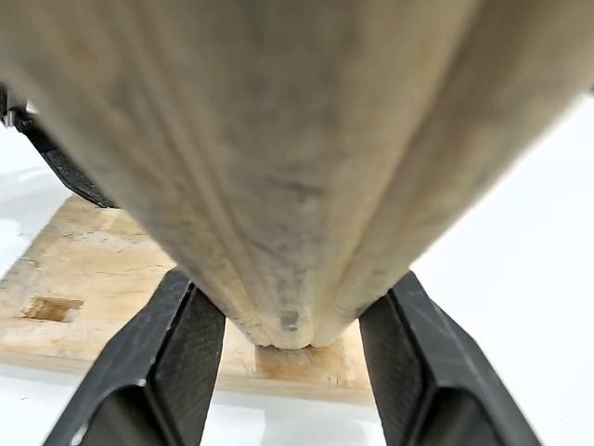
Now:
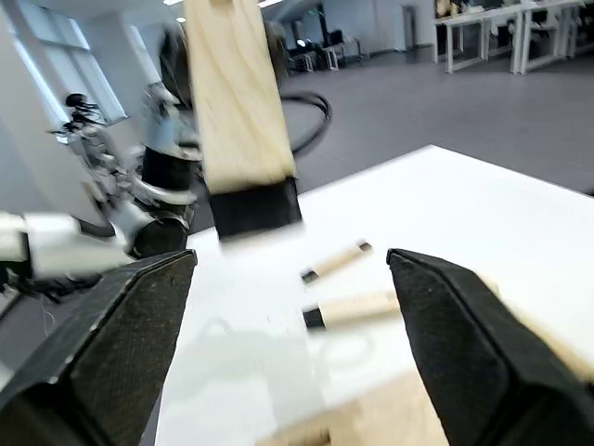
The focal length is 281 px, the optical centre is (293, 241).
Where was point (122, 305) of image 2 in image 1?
on the gripper
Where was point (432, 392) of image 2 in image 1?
on the gripper
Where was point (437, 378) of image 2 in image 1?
on the gripper
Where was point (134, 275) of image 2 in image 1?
on the gripper
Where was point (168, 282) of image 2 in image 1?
on the gripper
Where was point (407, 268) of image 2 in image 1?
on the gripper
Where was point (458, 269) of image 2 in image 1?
on the gripper
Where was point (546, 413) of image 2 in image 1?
on the gripper
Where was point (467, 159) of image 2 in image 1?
out of view
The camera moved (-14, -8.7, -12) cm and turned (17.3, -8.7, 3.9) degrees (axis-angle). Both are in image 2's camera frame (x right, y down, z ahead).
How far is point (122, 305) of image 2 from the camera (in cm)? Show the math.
Match in image 1: it moves with the camera, so can't triangulate
Depth ≈ 6.1 cm
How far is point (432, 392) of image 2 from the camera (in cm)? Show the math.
Match in image 1: it moves with the camera, so can't triangulate
Depth ≈ 7.3 cm
